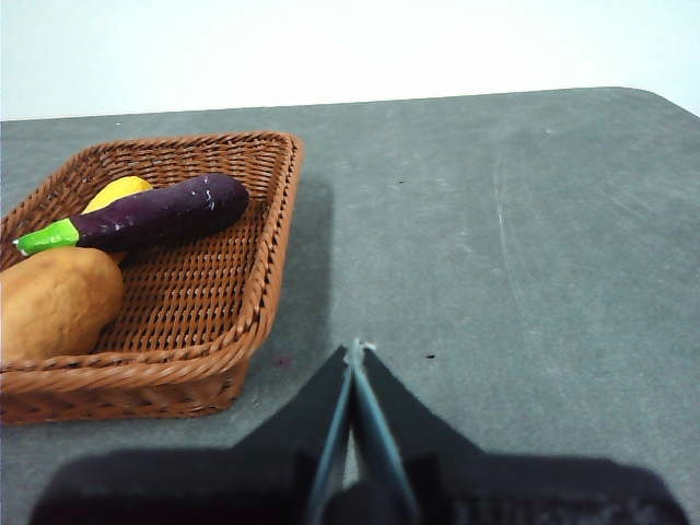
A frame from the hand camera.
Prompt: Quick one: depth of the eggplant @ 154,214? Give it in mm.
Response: About 338 millimetres.

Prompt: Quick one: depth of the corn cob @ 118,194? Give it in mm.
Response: About 369 millimetres.

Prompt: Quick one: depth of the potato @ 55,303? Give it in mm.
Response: About 257 millimetres.

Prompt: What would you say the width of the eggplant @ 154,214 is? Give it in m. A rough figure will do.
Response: Around 0.03 metres, I'd say.

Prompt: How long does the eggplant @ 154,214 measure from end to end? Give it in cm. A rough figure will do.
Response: It measures roughly 16 centimetres.

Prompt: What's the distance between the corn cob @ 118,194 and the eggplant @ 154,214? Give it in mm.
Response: It's about 53 millimetres.

